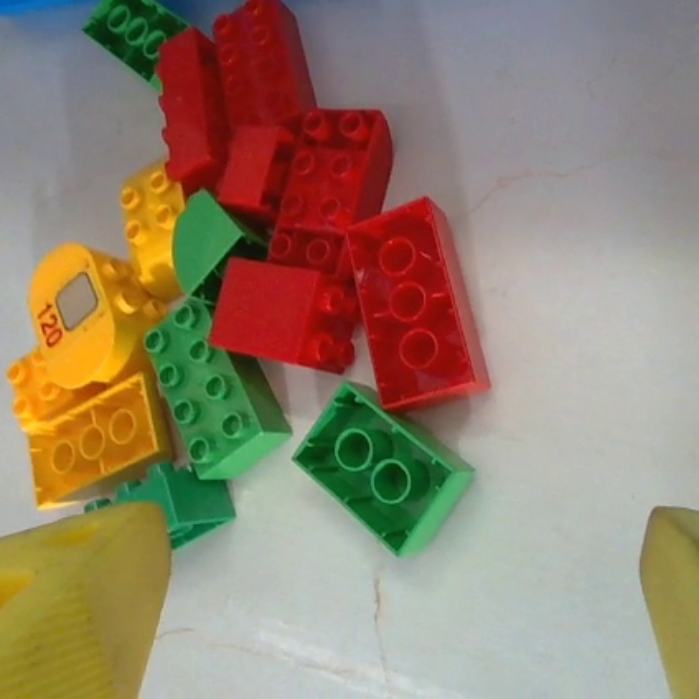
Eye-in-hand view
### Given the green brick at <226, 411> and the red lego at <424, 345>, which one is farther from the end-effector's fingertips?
green brick

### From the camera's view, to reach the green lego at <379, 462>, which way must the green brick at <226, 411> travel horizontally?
right

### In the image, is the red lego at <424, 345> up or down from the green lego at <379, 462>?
up

